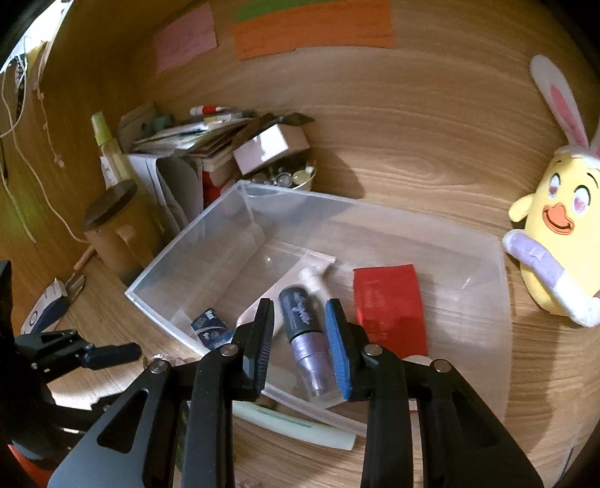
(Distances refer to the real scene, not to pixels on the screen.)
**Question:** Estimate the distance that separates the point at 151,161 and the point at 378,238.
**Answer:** 252 mm

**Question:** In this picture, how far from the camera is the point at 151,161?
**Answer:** 208 mm

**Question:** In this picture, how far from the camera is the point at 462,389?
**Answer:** 51 mm

